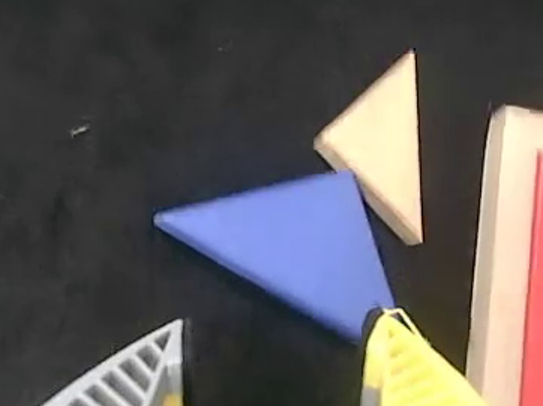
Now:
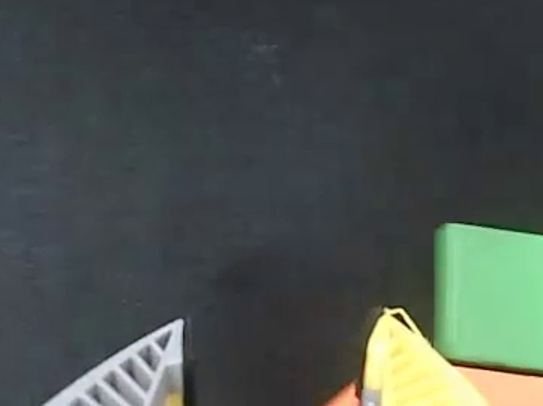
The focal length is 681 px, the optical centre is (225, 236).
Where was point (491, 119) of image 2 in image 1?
out of view
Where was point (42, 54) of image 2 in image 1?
out of view
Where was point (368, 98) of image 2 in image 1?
out of view
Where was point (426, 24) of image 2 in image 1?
out of view
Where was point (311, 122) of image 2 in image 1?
out of view
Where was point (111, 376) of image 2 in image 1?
on the gripper
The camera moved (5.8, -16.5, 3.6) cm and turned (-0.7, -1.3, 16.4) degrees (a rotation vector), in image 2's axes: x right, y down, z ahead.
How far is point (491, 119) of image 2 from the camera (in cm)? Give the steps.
Same point in image 1: out of view, so can't triangulate
Depth by eye ≈ 18.2 cm
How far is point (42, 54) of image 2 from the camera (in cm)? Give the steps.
Same point in image 1: out of view, so can't triangulate
Depth by eye ≈ 17.6 cm
